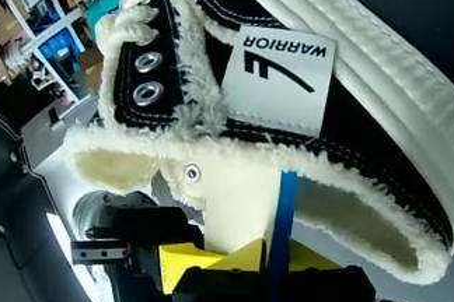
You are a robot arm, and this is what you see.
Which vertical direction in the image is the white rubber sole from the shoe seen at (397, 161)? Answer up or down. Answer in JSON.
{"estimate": "up"}
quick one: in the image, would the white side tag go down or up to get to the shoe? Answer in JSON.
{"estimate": "down"}
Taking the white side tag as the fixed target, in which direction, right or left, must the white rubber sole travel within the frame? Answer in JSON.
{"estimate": "left"}
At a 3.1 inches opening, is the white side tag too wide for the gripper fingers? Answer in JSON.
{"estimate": false}
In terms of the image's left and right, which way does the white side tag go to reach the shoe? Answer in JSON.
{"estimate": "right"}
